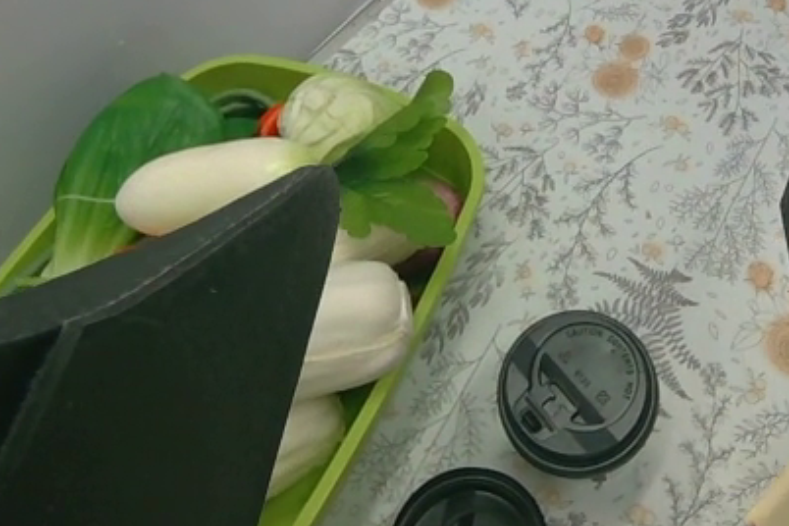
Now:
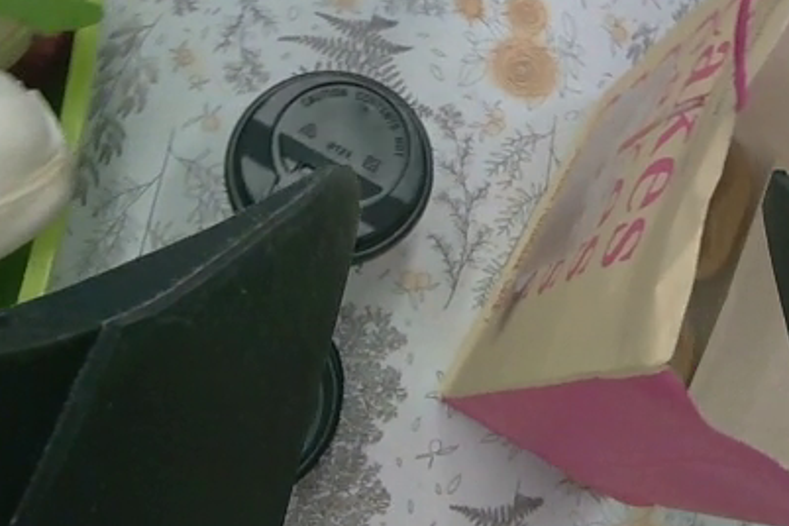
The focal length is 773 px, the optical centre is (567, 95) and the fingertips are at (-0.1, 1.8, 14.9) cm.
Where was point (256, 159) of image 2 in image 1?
[519, 369]
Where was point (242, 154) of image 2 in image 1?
[511, 362]
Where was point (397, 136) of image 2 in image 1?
[629, 380]
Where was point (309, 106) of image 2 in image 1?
[570, 337]
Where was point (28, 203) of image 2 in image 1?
[374, 355]
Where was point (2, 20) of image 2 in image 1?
[399, 234]
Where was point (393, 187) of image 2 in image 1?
[613, 422]
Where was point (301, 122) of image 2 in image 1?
[561, 349]
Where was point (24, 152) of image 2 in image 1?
[382, 321]
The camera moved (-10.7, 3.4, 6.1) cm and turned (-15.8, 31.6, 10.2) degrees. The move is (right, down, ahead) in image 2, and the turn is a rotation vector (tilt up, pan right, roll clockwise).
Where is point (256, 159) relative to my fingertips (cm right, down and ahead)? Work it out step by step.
In image 1: (519, 369)
Lens distortion: small
Without the rotation = (519, 369) rotated by (15.8, -31.6, -10.2) degrees = (85, 217)
Shift in x = 85 - 256 = -171 px
Pixels from centre = 85 - 567 = -482 px
Depth = (focal length * move right - pixels from centre * move ahead) / shift = (773 * (-10.7) - (-482) * 6.1) / (-171) = (-8271.1 - (-2940.2)) / (-171) = -5330.9 / (-171) = 31.2 cm
Right of the camera = (x - centre x) * depth / focal length = (256 - 567) * 31.2 / 773 = -12.6 cm
Down from the camera = (y - centre y) * depth / focal length = (159 - 95) * 31.2 / 773 = 2.6 cm
From the fingertips = (right, down, depth) - fingertips = (-12.6, 2.6, 31.2) - (-0.1, 1.8, 14.9) = (-12.5, 0.8, 16.3) cm
Between the fingers? no
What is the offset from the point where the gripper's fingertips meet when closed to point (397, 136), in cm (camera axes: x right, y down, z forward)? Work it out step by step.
In image 1: (629, 380)
Lens distortion: small
Without the rotation = (629, 380) rotated by (15.8, -31.6, -10.2) degrees = (218, 191)
Shift in x = 218 - 397 = -179 px
Pixels from centre = 218 - 567 = -349 px
Depth = (focal length * move right - pixels from centre * move ahead) / shift = (773 * (-10.7) - (-349) * 6.1) / (-179) = (-8271.1 - (-2128.9)) / (-179) = -6142.2 / (-179) = 34.3 cm
Right of the camera = (x - centre x) * depth / focal length = (397 - 567) * 34.3 / 773 = -7.5 cm
Down from the camera = (y - centre y) * depth / focal length = (136 - 95) * 34.3 / 773 = 1.8 cm
From the fingertips = (right, down, depth) - fingertips = (-7.5, 1.8, 34.3) - (-0.1, 1.8, 14.9) = (-7.4, 0.0, 19.4) cm
Between the fingers? no
